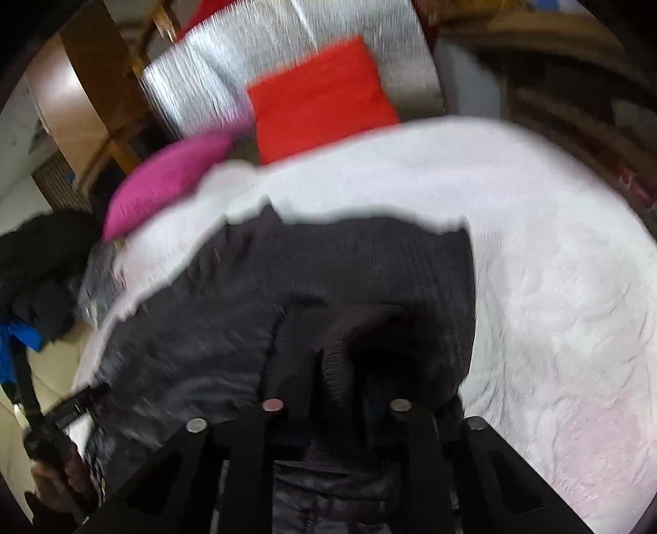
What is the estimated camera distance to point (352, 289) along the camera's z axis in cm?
16.2

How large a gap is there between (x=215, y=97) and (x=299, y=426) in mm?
1001

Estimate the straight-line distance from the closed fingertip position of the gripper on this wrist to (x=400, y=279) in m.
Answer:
0.06

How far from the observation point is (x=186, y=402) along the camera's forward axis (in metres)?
0.15

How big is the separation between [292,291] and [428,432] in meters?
0.15

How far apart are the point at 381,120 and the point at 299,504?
0.68m

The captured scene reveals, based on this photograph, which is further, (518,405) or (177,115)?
(177,115)

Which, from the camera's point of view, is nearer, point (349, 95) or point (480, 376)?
point (480, 376)

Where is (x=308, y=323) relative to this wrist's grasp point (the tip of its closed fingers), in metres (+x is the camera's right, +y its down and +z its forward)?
(-0.016, -0.015, 0.029)

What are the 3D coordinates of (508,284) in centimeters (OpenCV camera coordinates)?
(13.3, -0.3, 15.7)

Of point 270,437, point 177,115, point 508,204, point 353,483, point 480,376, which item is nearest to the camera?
point 270,437

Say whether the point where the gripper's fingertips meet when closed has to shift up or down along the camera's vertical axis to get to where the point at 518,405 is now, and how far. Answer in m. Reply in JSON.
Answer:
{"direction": "down", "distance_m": 0.034}

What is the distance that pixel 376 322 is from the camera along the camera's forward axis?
130 millimetres

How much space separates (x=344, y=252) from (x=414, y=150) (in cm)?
27.1

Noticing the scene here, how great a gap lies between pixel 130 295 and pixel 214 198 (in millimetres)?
334

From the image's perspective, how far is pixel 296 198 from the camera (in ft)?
1.19

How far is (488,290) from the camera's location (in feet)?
0.53

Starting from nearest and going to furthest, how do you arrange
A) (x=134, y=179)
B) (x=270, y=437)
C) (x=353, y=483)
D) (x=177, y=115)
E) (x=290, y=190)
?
(x=270, y=437), (x=353, y=483), (x=290, y=190), (x=134, y=179), (x=177, y=115)

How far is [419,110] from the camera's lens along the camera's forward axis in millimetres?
629

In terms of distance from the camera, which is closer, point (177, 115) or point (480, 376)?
point (480, 376)

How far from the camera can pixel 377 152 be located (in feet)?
1.24

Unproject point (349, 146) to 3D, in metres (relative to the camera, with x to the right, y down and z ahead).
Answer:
(0.034, -0.282, 0.444)

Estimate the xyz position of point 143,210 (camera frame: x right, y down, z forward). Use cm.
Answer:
(-47.4, -19.8, 48.1)

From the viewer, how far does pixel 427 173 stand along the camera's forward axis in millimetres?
283

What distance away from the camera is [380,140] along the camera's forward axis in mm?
422

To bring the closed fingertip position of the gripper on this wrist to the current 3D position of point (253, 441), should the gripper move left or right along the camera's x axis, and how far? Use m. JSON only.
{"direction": "left", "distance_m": 0.023}

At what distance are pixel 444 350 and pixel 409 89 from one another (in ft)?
2.69
